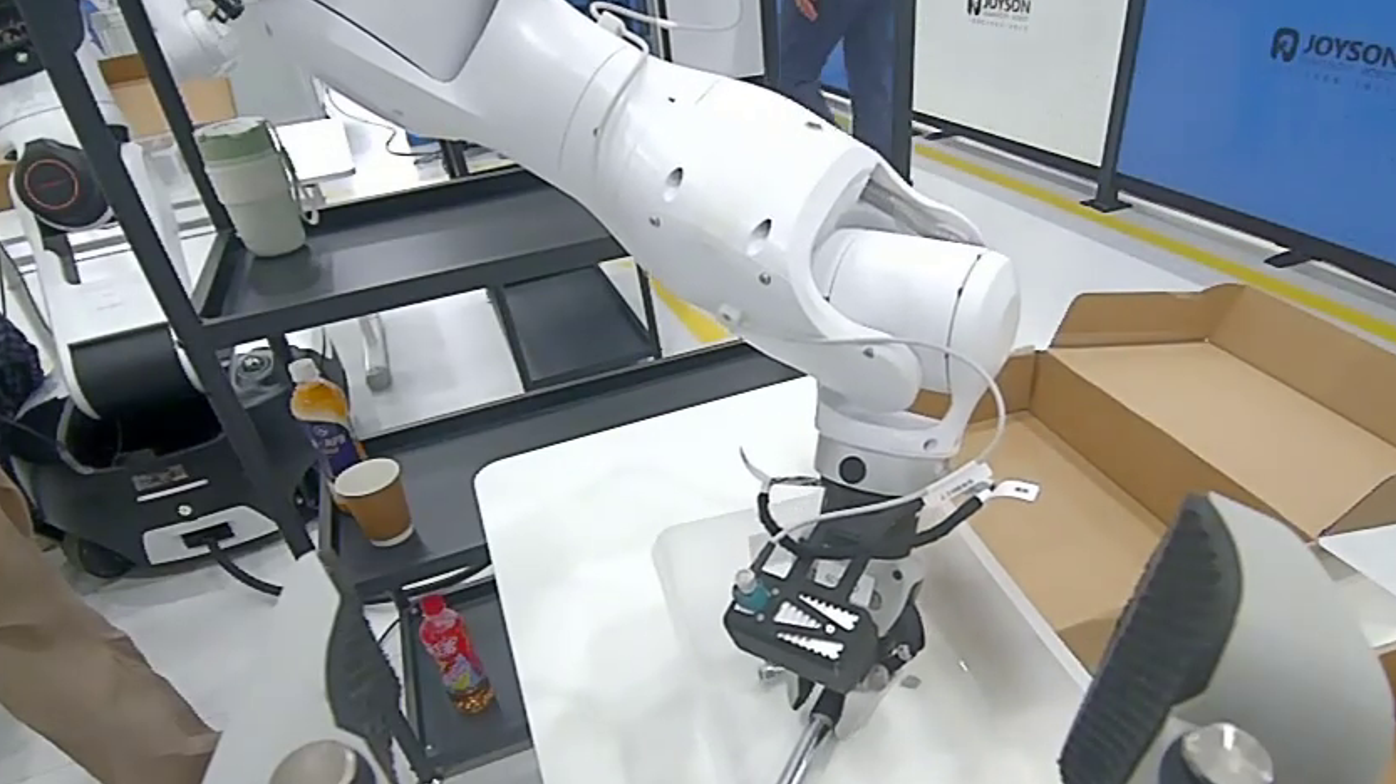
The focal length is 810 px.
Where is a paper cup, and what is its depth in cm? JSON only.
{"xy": [372, 490], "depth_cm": 107.5}
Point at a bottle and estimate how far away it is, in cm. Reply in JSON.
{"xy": [446, 644], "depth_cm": 117.2}
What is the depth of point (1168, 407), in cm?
69.8
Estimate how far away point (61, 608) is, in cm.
93.0
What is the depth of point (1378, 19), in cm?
195.4
